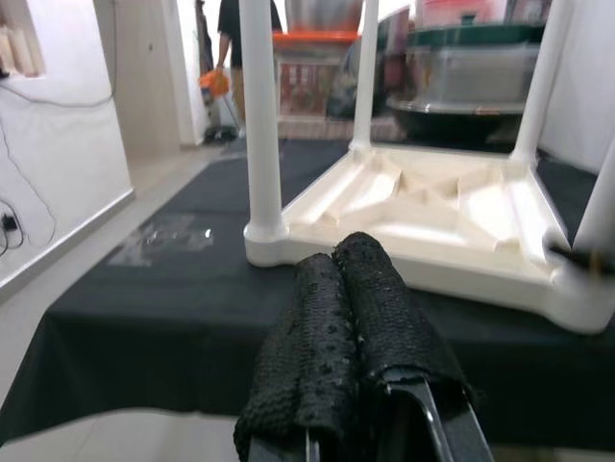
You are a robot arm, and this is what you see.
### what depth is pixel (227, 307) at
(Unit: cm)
39.0cm

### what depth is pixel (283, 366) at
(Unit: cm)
6.0cm

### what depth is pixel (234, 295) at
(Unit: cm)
40.6cm

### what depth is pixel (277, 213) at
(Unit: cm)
45.1cm

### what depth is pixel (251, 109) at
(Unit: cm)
39.3cm

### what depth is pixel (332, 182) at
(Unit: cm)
61.4cm

